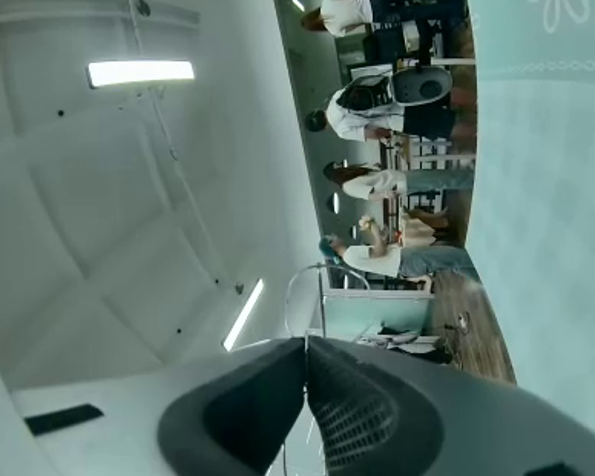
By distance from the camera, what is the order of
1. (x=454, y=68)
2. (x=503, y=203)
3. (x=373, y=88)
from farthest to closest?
1. (x=454, y=68)
2. (x=373, y=88)
3. (x=503, y=203)

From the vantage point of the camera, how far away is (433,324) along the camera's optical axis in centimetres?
356.5

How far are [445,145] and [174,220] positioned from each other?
386.7 centimetres

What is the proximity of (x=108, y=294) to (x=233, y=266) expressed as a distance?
7.466 ft

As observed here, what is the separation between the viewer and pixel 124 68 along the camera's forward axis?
1348 mm

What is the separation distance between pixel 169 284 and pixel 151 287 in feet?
0.99

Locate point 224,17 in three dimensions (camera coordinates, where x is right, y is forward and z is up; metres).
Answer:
(-1.068, 2.442, 3.111)

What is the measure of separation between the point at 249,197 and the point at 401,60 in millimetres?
3150

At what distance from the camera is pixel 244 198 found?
4.11m

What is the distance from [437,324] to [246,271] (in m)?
3.63

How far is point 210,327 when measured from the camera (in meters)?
3.57

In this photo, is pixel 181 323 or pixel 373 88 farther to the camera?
pixel 181 323

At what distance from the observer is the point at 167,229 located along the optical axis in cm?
304.4

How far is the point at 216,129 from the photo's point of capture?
11.462 ft

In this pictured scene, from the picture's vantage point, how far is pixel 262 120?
325.7 centimetres

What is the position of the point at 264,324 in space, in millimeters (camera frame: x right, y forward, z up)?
(-619, 4197, -1622)

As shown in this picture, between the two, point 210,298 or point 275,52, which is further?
point 210,298

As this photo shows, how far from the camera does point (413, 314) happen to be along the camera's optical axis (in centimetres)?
384.2

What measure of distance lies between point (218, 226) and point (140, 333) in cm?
205.7

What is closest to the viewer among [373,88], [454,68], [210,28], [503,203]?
[503,203]

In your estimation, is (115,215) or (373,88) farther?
(115,215)

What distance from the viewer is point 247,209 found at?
4219 millimetres

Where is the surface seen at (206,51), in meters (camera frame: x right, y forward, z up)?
(-1.401, 2.779, 2.785)
